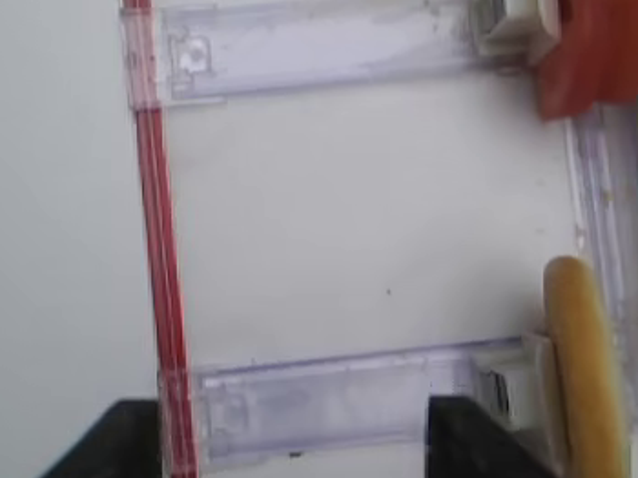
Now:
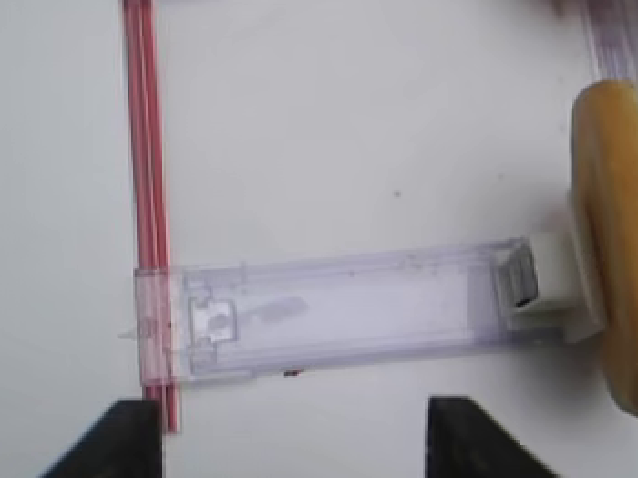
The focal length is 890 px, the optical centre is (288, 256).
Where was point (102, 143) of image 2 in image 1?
[124, 251]
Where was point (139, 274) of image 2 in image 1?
[161, 375]
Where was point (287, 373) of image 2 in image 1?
[292, 454]
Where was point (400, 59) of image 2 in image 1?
[393, 167]
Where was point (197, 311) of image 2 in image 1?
[213, 405]
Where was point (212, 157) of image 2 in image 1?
[223, 264]
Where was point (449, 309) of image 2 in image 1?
hidden
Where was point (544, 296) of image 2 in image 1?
[515, 423]
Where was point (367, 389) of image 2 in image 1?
[362, 471]
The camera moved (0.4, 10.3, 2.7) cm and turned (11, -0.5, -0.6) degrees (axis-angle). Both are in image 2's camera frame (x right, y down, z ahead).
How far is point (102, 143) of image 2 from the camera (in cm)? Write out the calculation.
Match in image 1: (124, 251)
Lens distortion: small
Corrected for the turn = (124, 251) rotated by (-11, 0.5, 0.6) degrees = (128, 422)
Disparity in y = 422 − 143 = 279 px
Pixels from centre = 422 − 256 = 166 px
Depth = (focal length × move down − pixels from centre × move ahead) / disparity = (890 × 10.3 − 166 × 2.7) / 279 = (9167 − 448.2) / 279 = 8718.8 / 279 = 31.3 cm
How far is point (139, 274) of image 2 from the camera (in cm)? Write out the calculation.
Match in image 1: (161, 375)
Lens distortion: small
Corrected for the turn = (161, 375) rotated by (-11, 0.5, 0.6) degrees = (161, 554)
Disparity in y = 554 − 274 = 280 px
Pixels from centre = 554 − 256 = 298 px
Depth = (focal length × move down − pixels from centre × move ahead) / disparity = (890 × 10.3 − 298 × 2.7) / 280 = (9167 − 804.6) / 280 = 8362.4 / 280 = 29.9 cm
